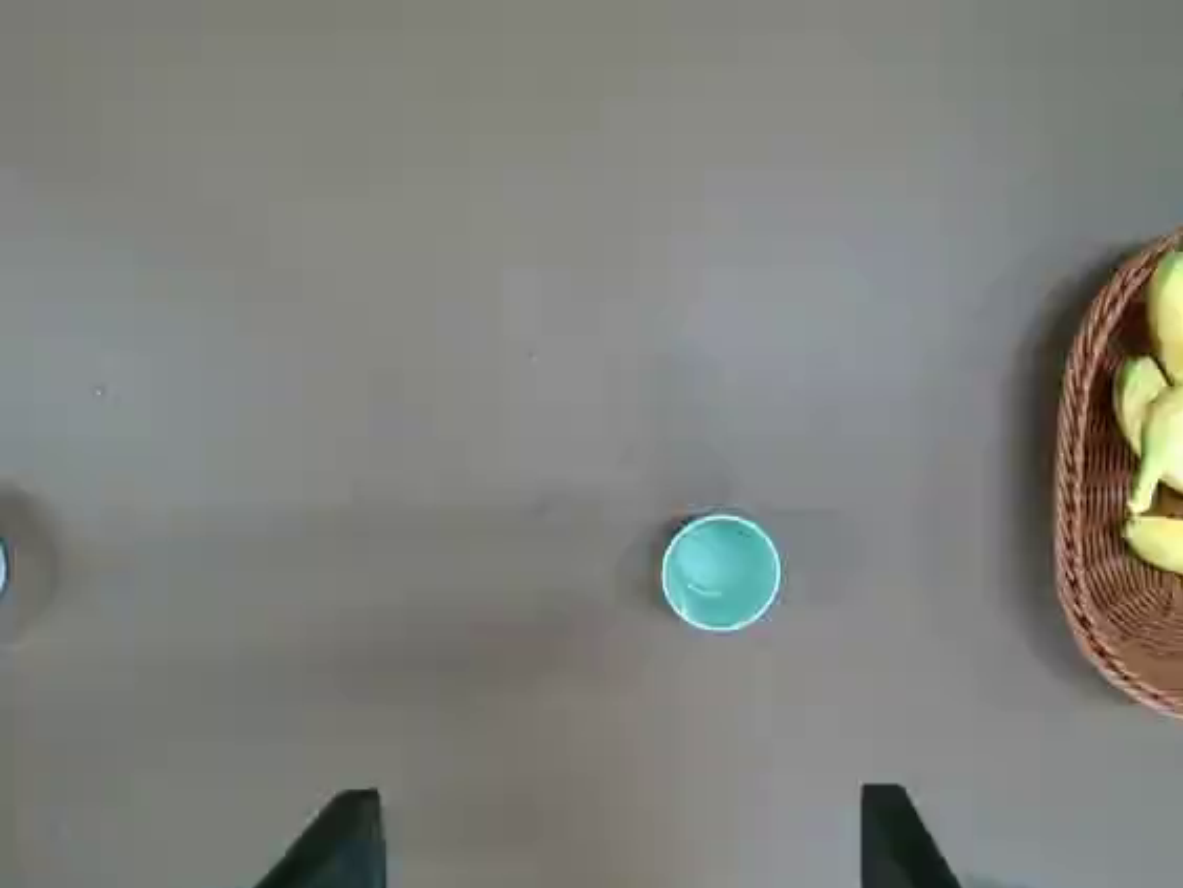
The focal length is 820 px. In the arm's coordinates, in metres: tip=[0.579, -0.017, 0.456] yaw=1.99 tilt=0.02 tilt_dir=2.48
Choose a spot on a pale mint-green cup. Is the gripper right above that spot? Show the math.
Pale mint-green cup: at (720, 565)
Where the gripper would land: (653, 516)
Gap right in the picture ≈ 0.049 m
Gap up in the picture ≈ -0.034 m
Picture right, in the arm's axes = (cos(yaw), sin(yaw)) = (cos(1.99), sin(1.99)) = (-0.407, 0.913)
Picture up, in the arm's axes = (-sin(yaw), cos(yaw)) = (-0.913, -0.407)
Move = gap right · picture right + gap up · picture up = 0.049 · (-0.407, 0.913) + (-0.034) · (-0.913, -0.407) = (0.011, 0.059) m
Target = tip + move = (0.579, -0.017) + (0.011, 0.059) = (0.590, 0.042) m
Distance to move = √(0.011² + 0.059²) = 0.060 m
Lined up (within 0.02 m)? 0.060 ≥ 0.02, so no
